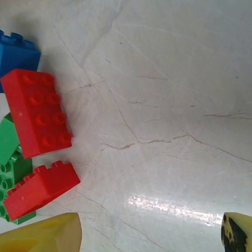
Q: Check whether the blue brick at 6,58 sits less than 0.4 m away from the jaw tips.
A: yes
